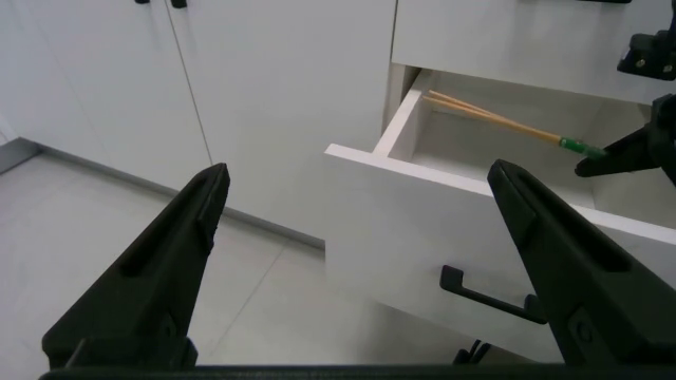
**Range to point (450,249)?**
around 33.1 centimeters

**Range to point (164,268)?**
around 8.2 centimeters

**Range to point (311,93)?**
around 57.1 centimeters

